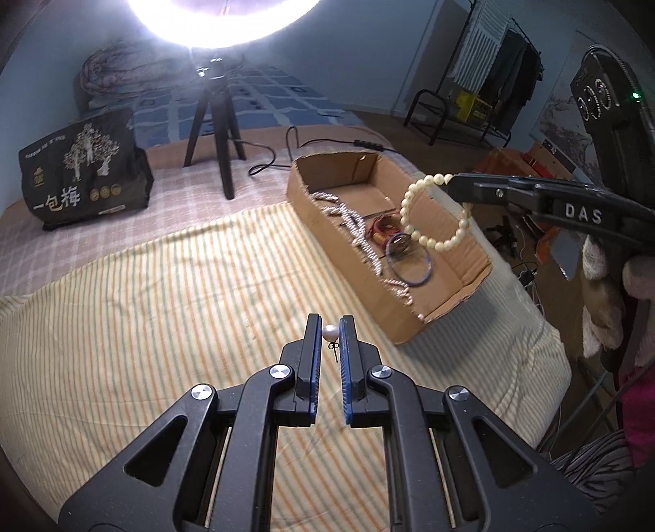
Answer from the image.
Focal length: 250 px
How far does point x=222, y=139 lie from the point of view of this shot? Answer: 29.9 centimetres
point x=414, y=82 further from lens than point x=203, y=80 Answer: yes
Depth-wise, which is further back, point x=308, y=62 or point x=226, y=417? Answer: point x=308, y=62
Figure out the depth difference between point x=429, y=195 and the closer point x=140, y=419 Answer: 20.1 centimetres
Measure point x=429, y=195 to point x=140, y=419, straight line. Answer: 44.1 centimetres
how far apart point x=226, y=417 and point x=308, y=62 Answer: 182.0 centimetres
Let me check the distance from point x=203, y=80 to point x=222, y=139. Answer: 9.1 centimetres
